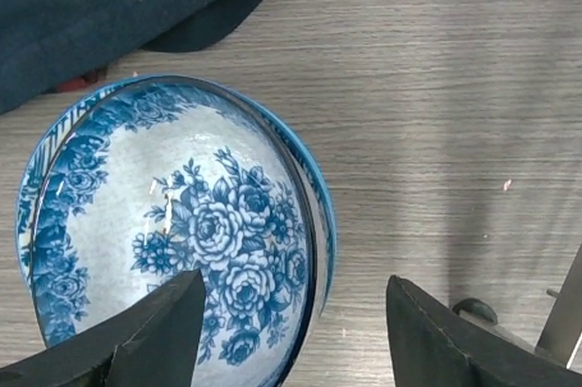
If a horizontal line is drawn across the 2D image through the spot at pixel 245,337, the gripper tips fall above it.
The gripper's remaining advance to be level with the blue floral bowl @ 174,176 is 5cm.
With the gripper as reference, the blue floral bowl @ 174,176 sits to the left.
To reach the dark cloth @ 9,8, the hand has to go left.
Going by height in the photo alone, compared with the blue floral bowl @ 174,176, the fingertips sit lower.
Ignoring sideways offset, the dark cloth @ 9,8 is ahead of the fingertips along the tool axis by 15cm.
